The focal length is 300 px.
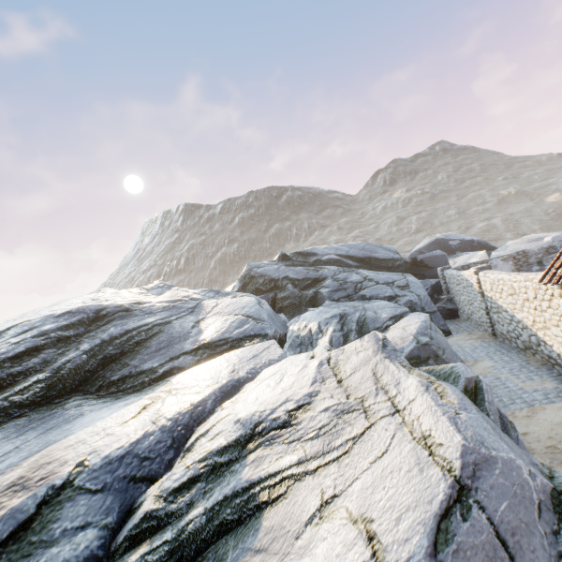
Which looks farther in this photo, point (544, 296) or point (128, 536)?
point (544, 296)

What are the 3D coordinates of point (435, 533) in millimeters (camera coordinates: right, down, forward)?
(1066, 1753, 2009)

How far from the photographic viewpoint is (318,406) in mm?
3950

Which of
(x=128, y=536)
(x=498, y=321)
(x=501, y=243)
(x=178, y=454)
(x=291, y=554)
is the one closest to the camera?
(x=291, y=554)

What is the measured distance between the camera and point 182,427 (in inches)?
212

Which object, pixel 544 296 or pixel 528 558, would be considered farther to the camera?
pixel 544 296

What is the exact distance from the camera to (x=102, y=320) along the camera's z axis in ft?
36.6

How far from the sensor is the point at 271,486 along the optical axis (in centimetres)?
324

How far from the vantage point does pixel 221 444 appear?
4065 millimetres

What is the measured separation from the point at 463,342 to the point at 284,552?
46.0ft

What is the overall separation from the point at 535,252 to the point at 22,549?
78.8 feet

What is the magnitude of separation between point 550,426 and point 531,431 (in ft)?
1.38

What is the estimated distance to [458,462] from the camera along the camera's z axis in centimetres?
240

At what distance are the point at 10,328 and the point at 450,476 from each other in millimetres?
13330

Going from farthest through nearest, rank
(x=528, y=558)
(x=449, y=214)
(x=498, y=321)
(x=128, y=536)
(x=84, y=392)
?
(x=449, y=214) → (x=498, y=321) → (x=84, y=392) → (x=128, y=536) → (x=528, y=558)

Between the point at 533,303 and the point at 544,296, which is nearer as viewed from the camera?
the point at 544,296

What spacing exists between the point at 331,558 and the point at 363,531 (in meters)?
0.32

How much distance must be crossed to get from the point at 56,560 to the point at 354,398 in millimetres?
3809

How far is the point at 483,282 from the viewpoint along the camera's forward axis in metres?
12.7

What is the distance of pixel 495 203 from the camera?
64940 millimetres

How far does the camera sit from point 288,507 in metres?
2.94

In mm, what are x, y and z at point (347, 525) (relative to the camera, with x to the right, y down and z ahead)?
(558, 2050, 2437)

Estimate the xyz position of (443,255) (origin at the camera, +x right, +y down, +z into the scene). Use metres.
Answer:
(11.83, -1.82, 21.67)
